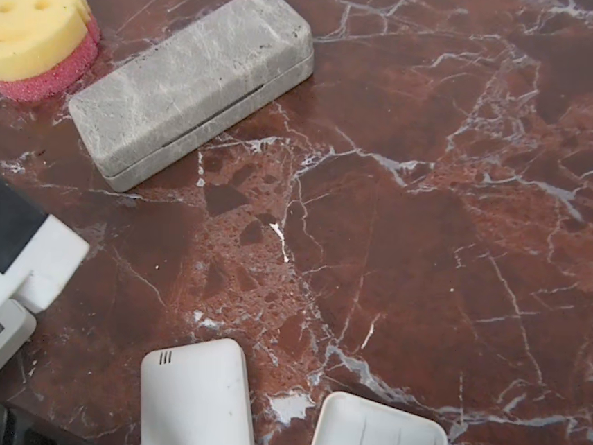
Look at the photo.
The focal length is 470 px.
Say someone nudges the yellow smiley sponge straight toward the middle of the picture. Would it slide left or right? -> Right
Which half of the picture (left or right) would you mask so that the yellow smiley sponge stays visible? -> Right
